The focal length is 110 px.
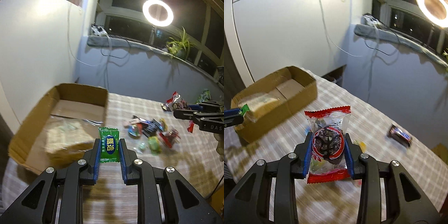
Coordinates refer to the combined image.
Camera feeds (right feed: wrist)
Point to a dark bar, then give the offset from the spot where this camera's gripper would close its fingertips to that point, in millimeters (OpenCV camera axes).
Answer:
(400, 135), offset (178, 29, 107)

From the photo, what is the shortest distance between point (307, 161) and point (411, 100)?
2.320 feet

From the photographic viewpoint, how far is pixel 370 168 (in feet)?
0.216

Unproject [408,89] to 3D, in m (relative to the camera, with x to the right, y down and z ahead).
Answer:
(0.454, -0.130, 0.536)

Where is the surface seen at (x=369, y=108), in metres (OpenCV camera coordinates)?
(0.104, -0.009, 0.314)

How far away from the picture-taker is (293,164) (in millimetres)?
70

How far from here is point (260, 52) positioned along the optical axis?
10.85 inches

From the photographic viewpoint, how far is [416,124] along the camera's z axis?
0.599 meters

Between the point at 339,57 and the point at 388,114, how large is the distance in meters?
0.555

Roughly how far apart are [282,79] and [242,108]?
246 millimetres

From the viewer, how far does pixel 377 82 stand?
67.9cm

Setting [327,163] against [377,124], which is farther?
[377,124]

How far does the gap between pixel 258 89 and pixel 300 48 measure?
268 millimetres

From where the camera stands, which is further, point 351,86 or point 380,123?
point 351,86

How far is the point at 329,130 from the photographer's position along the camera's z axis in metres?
0.106

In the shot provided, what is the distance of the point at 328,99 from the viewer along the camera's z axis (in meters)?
0.326

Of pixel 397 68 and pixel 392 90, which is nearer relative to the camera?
pixel 397 68

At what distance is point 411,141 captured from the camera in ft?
0.742
